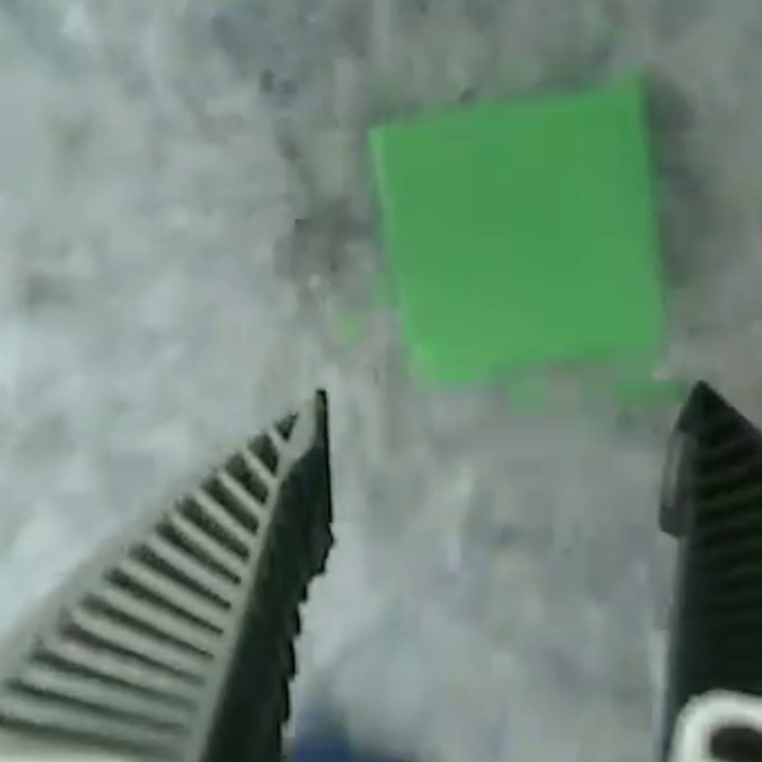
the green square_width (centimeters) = 3.5
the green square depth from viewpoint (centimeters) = 13.0
